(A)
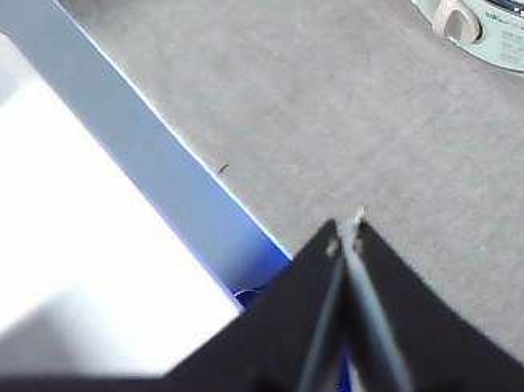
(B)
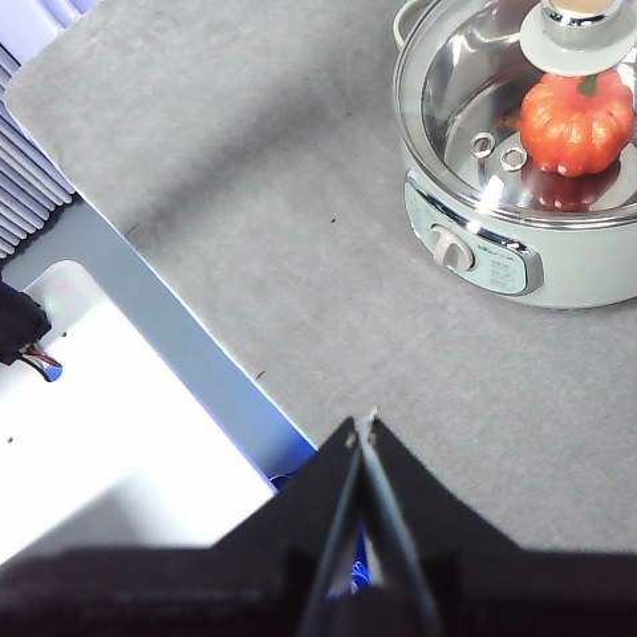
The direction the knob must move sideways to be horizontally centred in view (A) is left.
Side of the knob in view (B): right.
